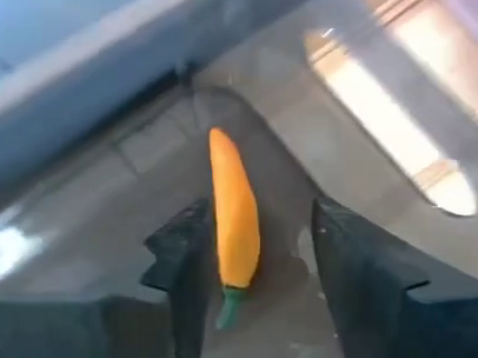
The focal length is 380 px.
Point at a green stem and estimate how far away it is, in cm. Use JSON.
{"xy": [230, 306], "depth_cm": 13.4}
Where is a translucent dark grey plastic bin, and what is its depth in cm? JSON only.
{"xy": [66, 136], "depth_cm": 14.1}
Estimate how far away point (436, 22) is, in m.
0.161
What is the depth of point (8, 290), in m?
0.136
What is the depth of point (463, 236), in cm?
14.0
